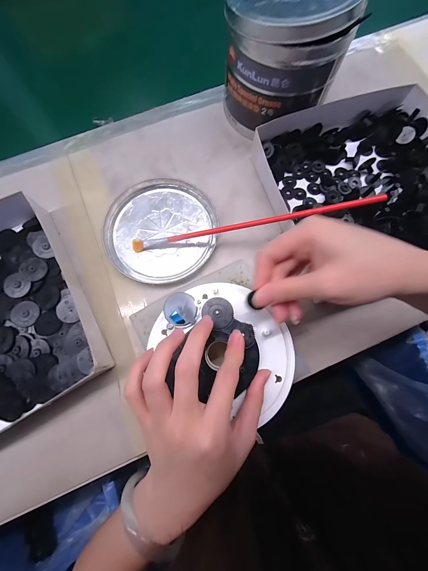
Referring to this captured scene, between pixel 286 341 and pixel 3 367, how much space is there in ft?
0.899

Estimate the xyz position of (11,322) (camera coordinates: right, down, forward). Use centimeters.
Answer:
(-20.8, 3.8, 23.9)

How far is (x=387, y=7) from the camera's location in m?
1.347

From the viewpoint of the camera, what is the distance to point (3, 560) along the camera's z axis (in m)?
0.490

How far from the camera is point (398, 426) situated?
42.3 centimetres

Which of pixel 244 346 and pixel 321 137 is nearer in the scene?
pixel 244 346

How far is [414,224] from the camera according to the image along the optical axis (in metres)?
0.250

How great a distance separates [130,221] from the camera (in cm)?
27.5

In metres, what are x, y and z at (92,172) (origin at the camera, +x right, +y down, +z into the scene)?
(-0.153, -0.142, 0.291)

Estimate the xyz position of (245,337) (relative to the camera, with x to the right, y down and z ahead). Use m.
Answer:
(0.025, 0.042, 0.187)

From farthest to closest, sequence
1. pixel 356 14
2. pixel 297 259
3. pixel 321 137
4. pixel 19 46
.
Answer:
pixel 19 46, pixel 321 137, pixel 356 14, pixel 297 259

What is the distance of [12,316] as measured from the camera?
0.785 ft

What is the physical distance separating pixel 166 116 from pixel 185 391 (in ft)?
1.114

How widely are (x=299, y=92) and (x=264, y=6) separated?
8.2cm

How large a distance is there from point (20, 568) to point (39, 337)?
67.5 cm

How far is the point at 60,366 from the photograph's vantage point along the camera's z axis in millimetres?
224

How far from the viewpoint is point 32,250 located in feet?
0.841

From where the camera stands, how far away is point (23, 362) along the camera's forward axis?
0.750 ft

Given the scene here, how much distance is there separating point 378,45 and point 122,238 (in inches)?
18.46

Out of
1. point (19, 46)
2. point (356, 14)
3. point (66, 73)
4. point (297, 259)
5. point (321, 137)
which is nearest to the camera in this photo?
point (297, 259)

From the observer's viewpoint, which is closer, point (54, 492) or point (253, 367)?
point (253, 367)

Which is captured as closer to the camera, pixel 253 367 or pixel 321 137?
pixel 253 367

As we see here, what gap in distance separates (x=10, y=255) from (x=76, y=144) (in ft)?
0.543
